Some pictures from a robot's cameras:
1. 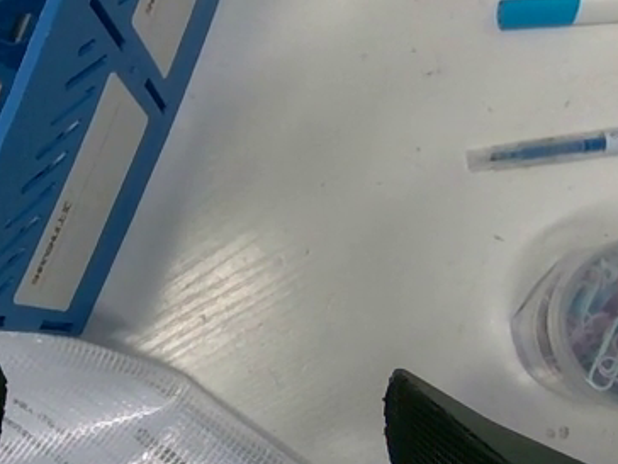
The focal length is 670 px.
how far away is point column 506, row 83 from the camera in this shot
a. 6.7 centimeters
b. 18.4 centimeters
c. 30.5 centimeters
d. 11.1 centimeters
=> c
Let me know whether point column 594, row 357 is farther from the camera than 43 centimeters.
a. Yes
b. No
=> b
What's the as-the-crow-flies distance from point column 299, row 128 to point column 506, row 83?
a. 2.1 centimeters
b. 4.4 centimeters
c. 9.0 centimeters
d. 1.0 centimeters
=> c
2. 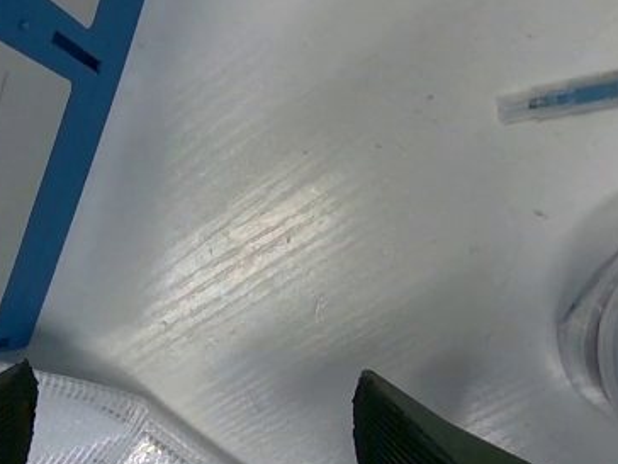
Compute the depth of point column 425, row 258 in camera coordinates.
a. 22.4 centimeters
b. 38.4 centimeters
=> a
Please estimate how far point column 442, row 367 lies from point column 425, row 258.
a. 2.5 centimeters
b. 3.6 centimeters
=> b
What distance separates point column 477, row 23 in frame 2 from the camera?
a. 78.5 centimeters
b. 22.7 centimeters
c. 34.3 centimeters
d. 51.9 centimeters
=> b
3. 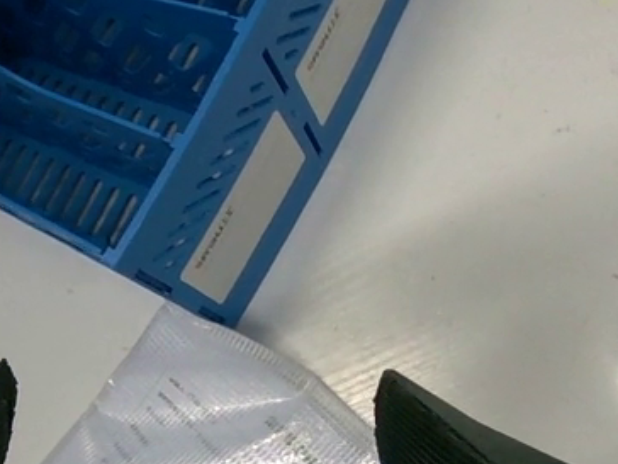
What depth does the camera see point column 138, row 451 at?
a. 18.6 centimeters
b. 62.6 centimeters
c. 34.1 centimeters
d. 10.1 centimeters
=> c
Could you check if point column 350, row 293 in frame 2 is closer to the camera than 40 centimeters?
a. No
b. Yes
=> b
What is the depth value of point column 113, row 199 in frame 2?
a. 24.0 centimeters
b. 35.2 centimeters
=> a
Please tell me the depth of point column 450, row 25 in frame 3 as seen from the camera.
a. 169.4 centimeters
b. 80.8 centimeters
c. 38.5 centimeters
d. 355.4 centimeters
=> c
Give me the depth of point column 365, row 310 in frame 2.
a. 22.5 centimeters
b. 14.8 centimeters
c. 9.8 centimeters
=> a
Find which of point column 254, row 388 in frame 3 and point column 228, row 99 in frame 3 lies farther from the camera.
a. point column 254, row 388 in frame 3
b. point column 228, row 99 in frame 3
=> a
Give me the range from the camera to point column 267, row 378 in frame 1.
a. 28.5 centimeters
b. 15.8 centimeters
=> a
